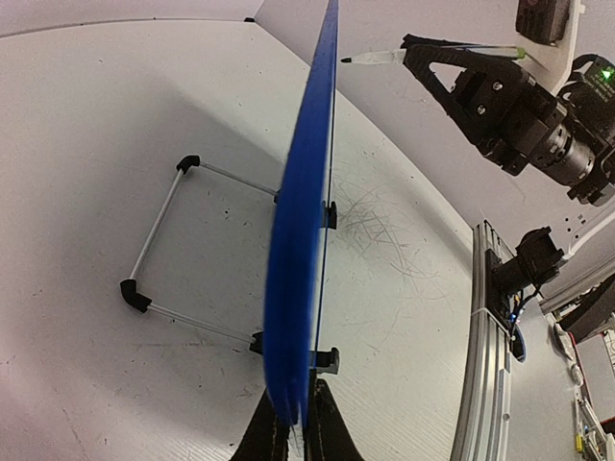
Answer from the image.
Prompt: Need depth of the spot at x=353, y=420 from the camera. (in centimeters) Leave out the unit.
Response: 23.9

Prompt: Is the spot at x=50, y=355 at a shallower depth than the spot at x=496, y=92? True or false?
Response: True

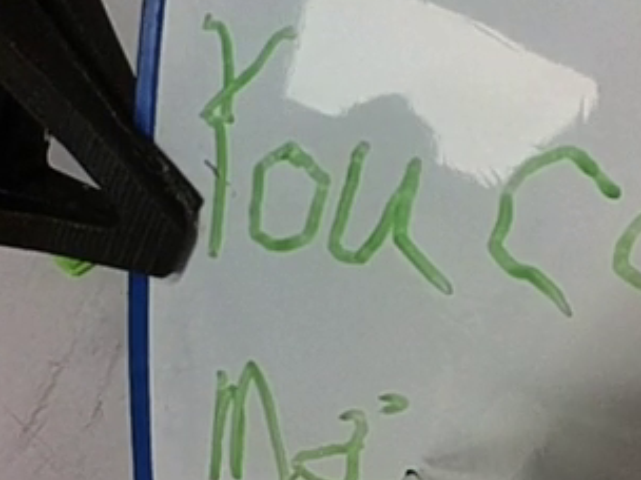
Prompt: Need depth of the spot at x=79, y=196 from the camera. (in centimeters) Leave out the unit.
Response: 16.8

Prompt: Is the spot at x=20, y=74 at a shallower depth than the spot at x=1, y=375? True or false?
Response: True

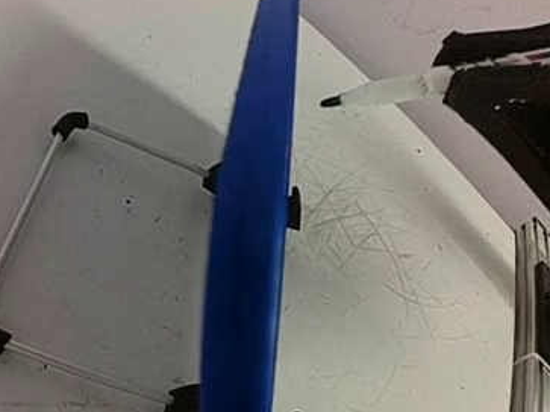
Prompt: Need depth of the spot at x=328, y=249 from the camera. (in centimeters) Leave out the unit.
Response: 38.7

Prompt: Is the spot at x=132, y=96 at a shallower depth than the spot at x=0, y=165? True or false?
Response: False

